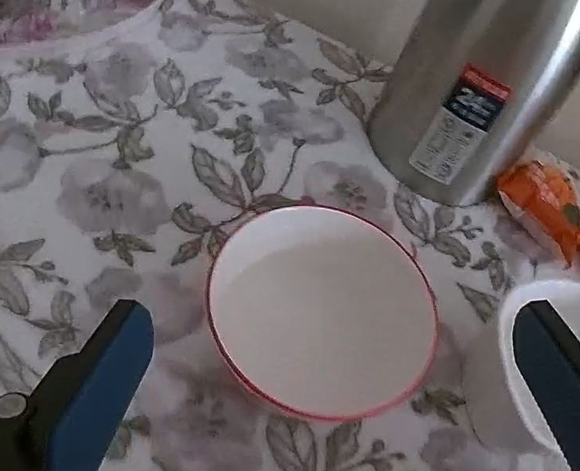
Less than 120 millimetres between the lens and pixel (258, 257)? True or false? false
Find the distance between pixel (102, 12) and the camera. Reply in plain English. Pixel (102, 12) is at a depth of 370 millimetres.
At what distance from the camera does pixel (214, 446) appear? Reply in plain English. In camera coordinates, pixel (214, 446) has a depth of 231 millimetres.
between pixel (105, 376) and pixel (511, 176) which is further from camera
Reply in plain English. Seen from the camera, of pixel (105, 376) and pixel (511, 176) the further one is pixel (511, 176).
